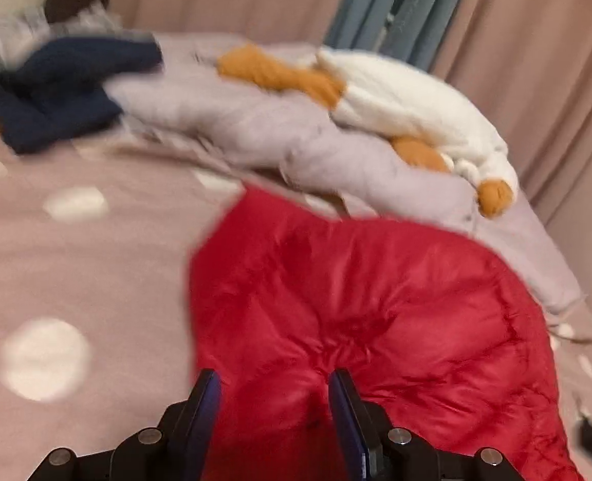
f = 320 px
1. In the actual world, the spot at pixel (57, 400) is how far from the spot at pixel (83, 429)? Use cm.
2.6
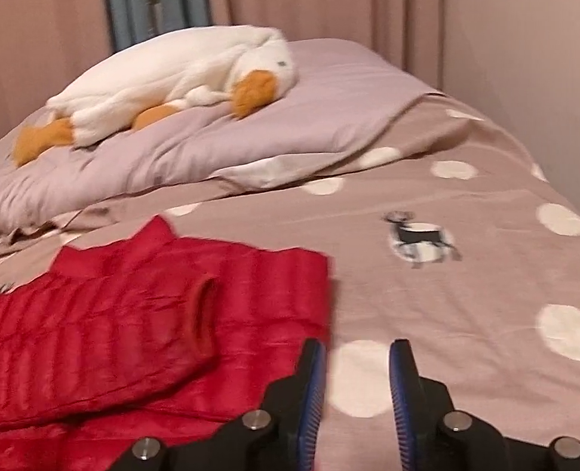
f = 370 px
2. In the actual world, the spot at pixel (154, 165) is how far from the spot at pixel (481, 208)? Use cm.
47.5
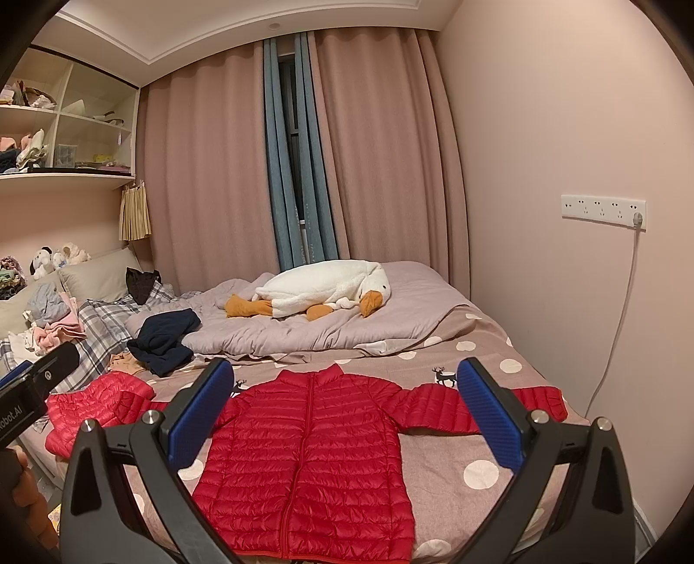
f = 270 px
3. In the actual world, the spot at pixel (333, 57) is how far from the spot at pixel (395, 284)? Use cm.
153.0
